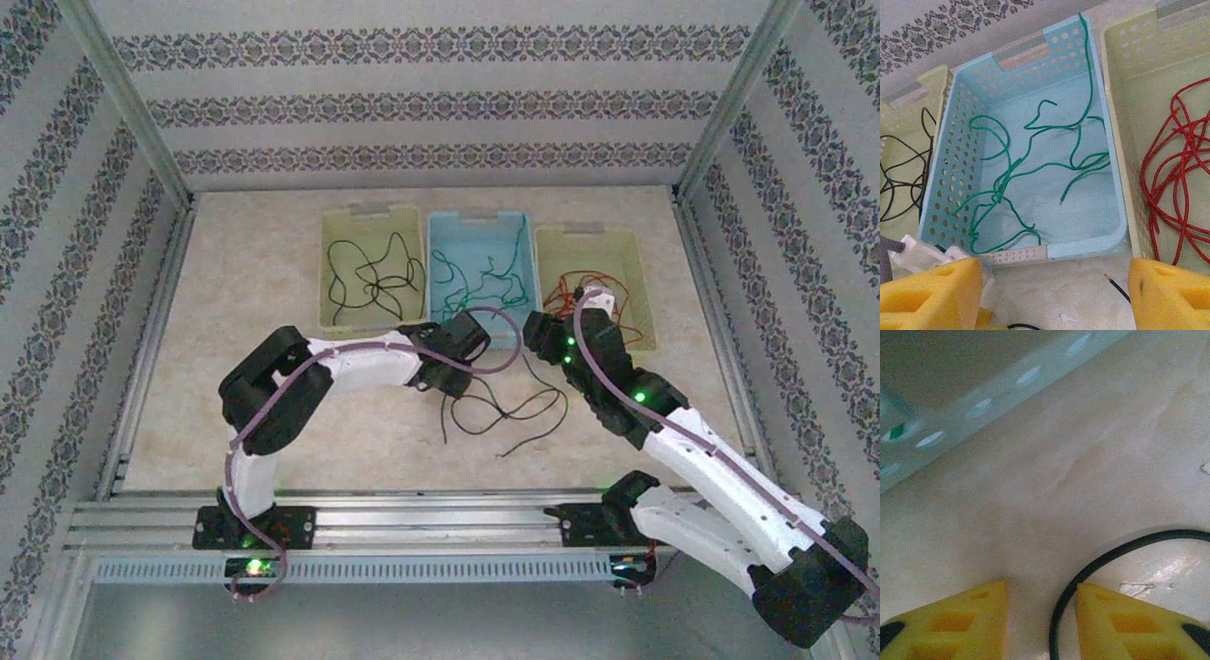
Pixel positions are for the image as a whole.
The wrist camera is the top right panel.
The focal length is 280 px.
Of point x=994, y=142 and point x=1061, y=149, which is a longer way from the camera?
Point x=994, y=142

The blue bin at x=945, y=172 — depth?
13.3 inches

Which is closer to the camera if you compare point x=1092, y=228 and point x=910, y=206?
Point x=1092, y=228

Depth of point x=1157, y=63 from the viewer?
13.8 inches

